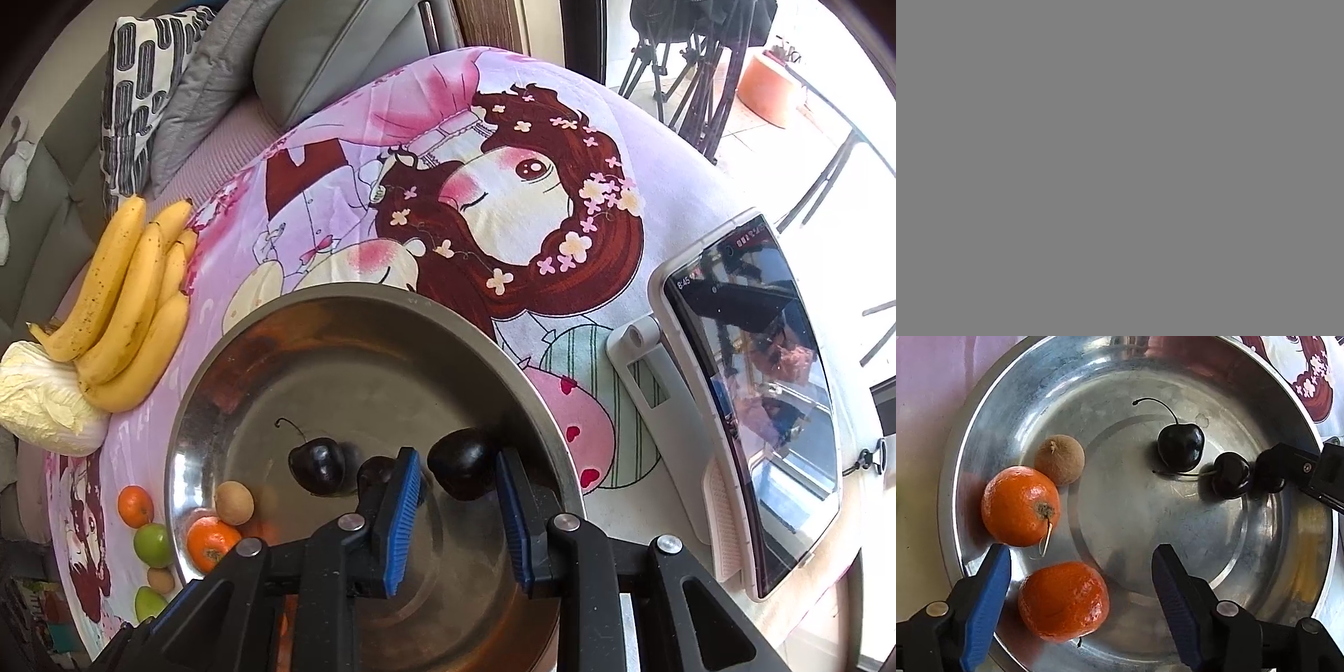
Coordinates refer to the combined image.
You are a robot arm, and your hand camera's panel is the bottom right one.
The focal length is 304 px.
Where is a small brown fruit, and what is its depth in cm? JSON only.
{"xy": [1059, 459], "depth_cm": 14.3}
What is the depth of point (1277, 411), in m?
0.173
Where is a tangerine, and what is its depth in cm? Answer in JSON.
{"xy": [1063, 601], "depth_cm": 11.4}
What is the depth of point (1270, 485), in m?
0.165
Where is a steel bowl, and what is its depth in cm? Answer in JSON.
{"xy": [1269, 370], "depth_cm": 16.7}
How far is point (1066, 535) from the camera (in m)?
0.154
